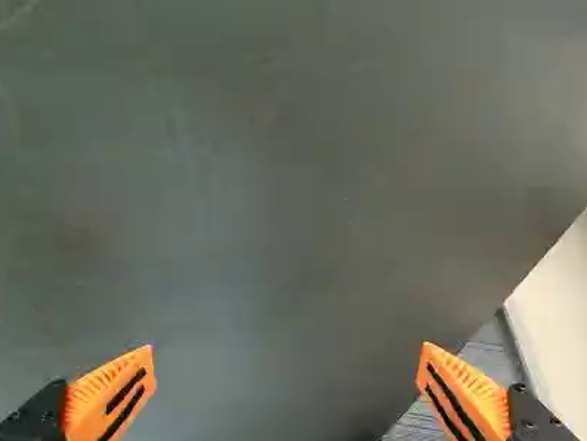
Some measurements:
How far away from the viewer does pixel [361, 418] sit? I need it in centimetres. A rough figure will do. Format: JSON
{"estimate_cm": 67}
Give me the depth of pixel [549, 301]. I need it in centimetres. A rough figure will do. Format: JSON
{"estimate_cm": 117}
In terms of distance from the camera, does pixel [402, 221] exceed pixel [493, 99]? Format: JSON
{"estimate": true}
Along the camera's viewing axis, how much farther is pixel [459, 203] than pixel [501, 421]? I need it in centimetres. A rough figure will do. Format: JSON
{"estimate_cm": 19}
how far is it pixel [493, 99] to pixel [584, 30]
I need it in centimetres. A rough figure will do. Format: JSON
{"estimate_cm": 6}
Depth estimate for pixel [584, 30], please. I need it in centimetres. A rough figure will do. Format: JSON
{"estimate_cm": 23}
What is the distance between pixel [549, 301] and pixel [361, 418], measured point to point? I need it in centimetres. A rough figure will do. Format: JSON
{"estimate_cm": 88}
